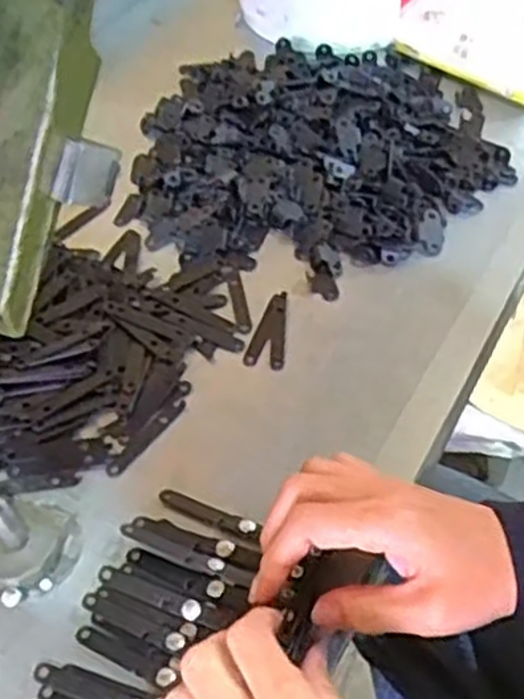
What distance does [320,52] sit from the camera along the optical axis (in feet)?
2.209

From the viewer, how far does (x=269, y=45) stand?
2.251 ft

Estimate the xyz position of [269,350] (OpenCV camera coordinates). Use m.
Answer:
(0.005, 0.001, 0.496)

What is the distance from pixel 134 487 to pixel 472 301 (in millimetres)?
214

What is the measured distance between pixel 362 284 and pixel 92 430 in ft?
0.577

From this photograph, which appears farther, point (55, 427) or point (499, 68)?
point (499, 68)

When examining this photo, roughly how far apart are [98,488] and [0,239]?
18.6cm

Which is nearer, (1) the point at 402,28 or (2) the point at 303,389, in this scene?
(2) the point at 303,389

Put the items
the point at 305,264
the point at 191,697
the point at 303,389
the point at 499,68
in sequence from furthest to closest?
1. the point at 499,68
2. the point at 305,264
3. the point at 303,389
4. the point at 191,697

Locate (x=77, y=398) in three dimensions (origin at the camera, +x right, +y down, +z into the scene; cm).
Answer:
(-9.7, 2.6, 48.4)

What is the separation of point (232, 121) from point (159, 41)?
0.139m

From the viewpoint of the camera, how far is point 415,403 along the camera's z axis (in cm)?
47.2

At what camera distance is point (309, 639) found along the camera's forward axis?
37.6 cm

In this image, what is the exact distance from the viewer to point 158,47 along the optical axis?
69.9cm

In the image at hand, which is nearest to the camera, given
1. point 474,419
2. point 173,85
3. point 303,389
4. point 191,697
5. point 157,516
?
point 191,697

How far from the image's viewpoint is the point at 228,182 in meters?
0.575

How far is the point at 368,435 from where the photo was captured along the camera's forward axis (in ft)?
1.524

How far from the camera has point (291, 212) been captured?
55.6 cm

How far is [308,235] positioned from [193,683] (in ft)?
0.959

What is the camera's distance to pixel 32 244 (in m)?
0.303

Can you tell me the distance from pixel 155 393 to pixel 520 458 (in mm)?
946

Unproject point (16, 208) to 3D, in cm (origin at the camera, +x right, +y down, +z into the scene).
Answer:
(-7.8, -4.5, 29.6)
